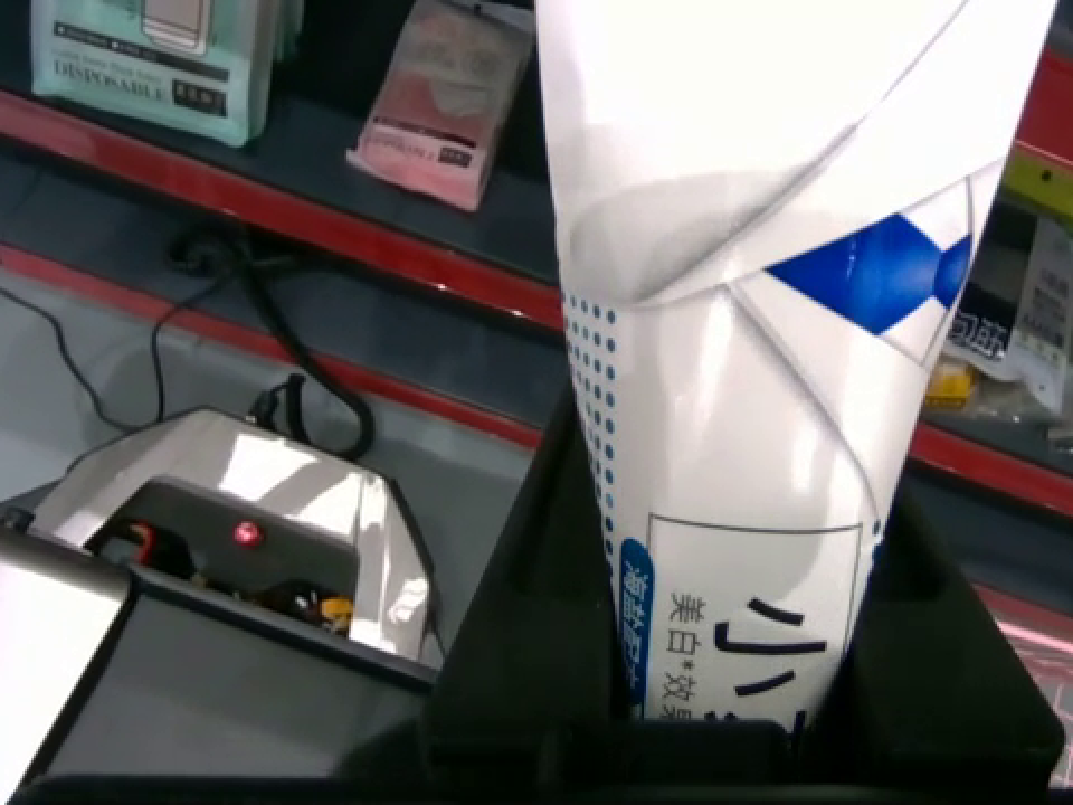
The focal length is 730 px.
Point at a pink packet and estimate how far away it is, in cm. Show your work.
Location: (428, 144)
Endpoints: (389, 71), (506, 114)
Size in the image = sqrt((506 - 389)**2 + (114 - 71)**2) = 125 px
True size ~ 11.5 cm
Depth = focal length * true size / size in the image = 730 * 11.5 / 125 = 67.2 cm
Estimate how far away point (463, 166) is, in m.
0.673
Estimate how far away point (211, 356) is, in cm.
110.0
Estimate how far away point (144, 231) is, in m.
1.046
